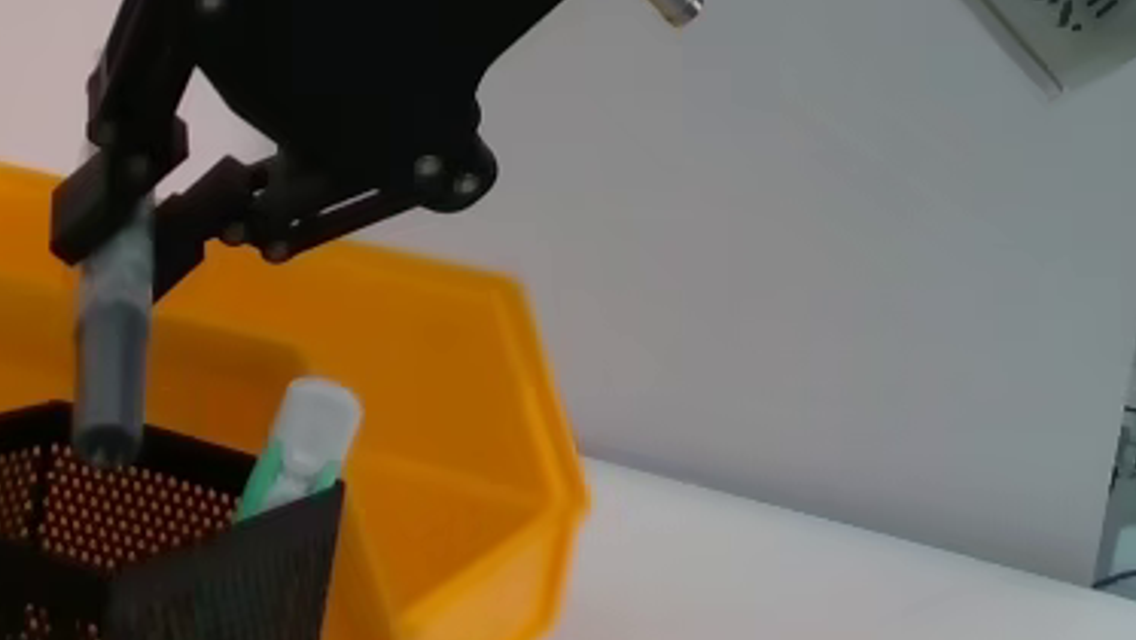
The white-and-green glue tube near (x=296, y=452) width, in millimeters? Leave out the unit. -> 15
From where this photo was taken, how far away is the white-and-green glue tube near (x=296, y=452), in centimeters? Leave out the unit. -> 35.5
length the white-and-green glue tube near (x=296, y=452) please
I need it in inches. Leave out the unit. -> 1.0
